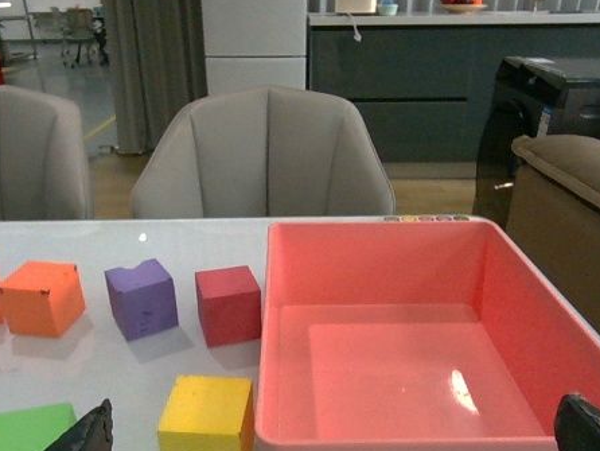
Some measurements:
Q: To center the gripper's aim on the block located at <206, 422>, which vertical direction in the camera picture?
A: down
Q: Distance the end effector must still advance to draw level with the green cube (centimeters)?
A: 19.1
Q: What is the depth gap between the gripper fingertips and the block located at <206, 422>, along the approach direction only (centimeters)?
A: 21.1
